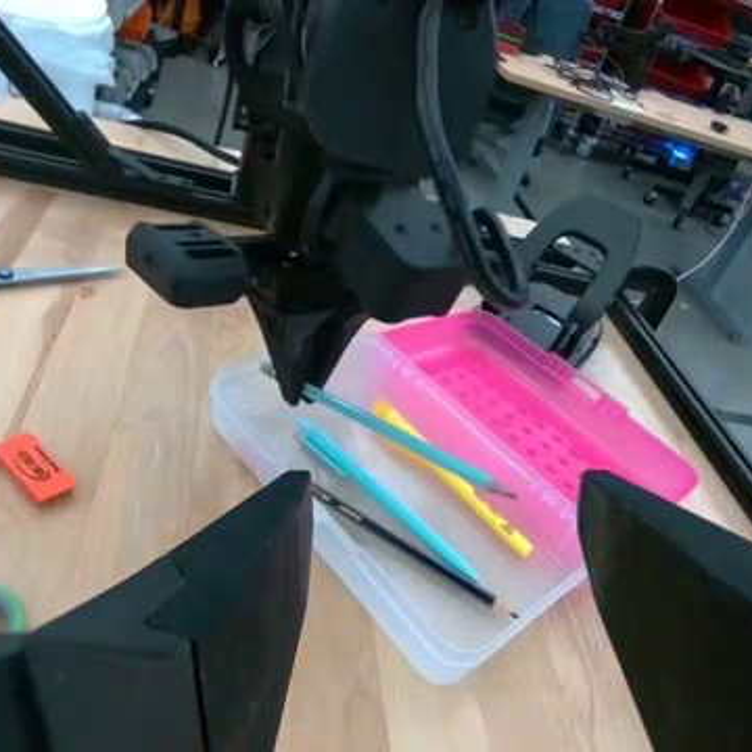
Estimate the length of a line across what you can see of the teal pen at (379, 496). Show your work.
Actual size ≈ 13.9 cm
Endpoints: (299, 424), (474, 582)
Size in the image = √((474 - 299)² + (582 - 424)²) = 236 px
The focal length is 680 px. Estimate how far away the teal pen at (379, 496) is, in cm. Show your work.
Distance = focal length · actual size / size in the image = 680 · 13.9 / 236 = 40.1 cm
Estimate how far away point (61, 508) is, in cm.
32.8
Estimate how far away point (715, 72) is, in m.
3.62
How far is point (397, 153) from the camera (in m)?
0.23
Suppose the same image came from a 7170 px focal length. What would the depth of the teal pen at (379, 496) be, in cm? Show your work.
Distance = focal length · actual size / size in the image = 7170 · 13.9 / 236 = 422.3 cm
